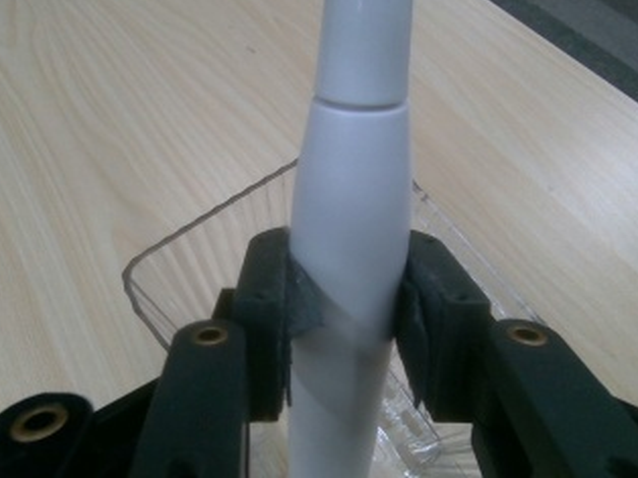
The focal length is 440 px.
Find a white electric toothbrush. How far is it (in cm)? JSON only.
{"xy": [352, 184], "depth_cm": 7.9}
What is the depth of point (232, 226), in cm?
15.1
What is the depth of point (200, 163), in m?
0.289
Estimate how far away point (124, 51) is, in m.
0.339
